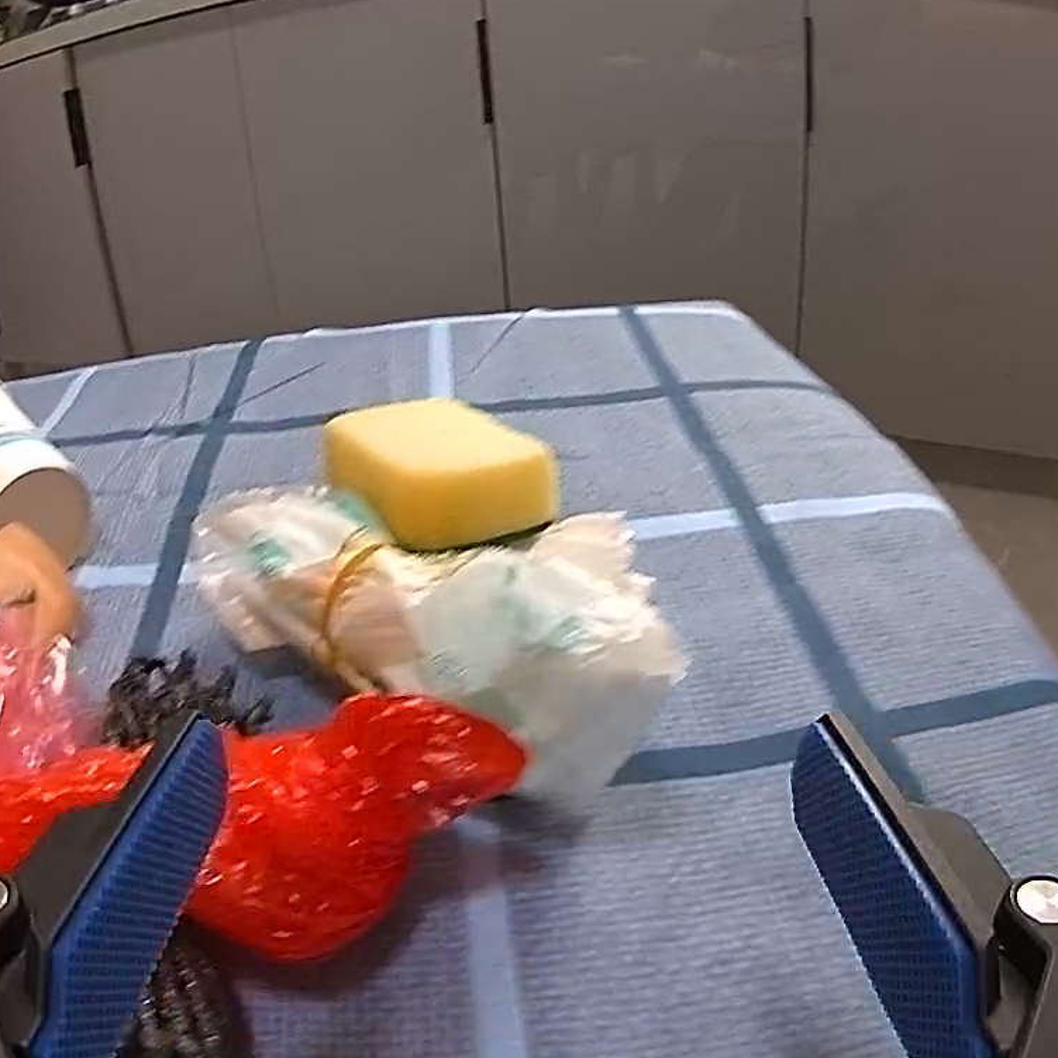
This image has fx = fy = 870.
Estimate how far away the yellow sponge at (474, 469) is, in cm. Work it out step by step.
Real size ≈ 7.0 cm
Edge pixels: (330, 485), (555, 461)
Size in the image = √((555 − 330)² + (485 − 461)²) = 226 px
Distance from the camera = focal length × real size / size in the image = 870 × 7.0 / 226 = 26.9 cm
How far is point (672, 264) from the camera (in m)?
1.147
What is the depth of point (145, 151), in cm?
134.6
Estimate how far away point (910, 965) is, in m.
0.072
